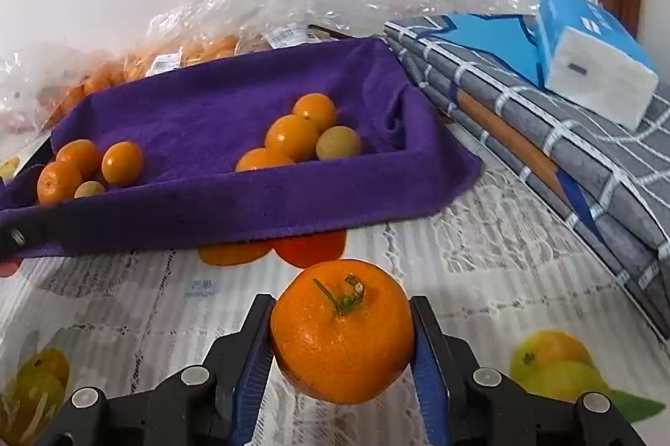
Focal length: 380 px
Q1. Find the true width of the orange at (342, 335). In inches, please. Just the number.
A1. 1.5

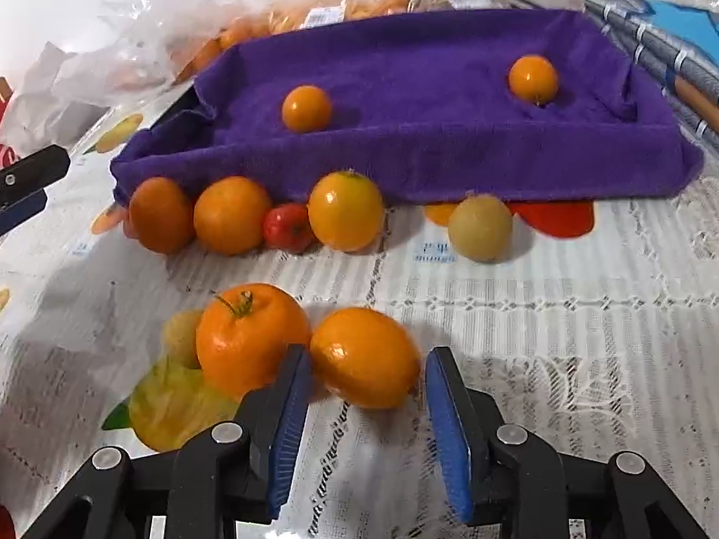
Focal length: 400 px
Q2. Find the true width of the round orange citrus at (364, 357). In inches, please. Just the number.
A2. 1.4

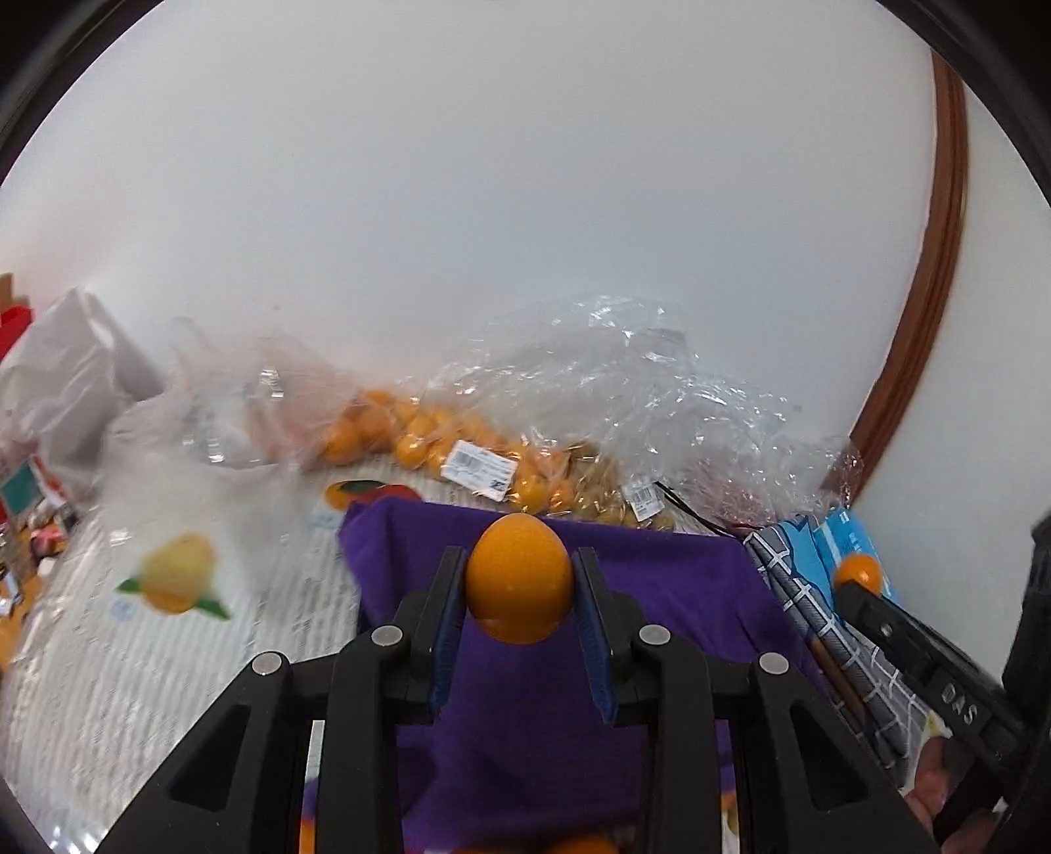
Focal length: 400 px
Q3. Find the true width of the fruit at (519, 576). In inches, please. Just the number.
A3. 1.1

